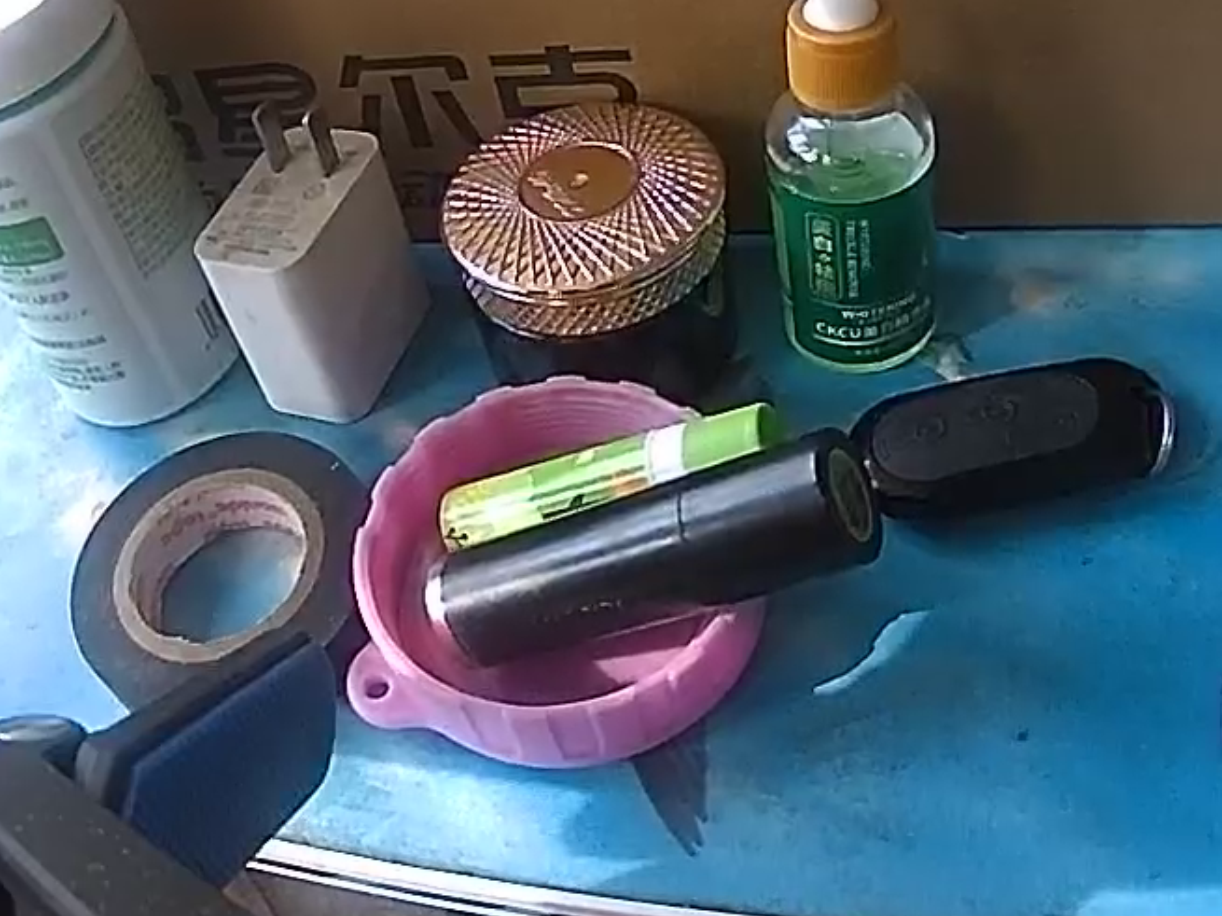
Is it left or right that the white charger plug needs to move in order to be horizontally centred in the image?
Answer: Right
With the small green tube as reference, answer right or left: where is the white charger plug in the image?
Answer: Left
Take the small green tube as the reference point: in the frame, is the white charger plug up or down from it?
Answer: Up
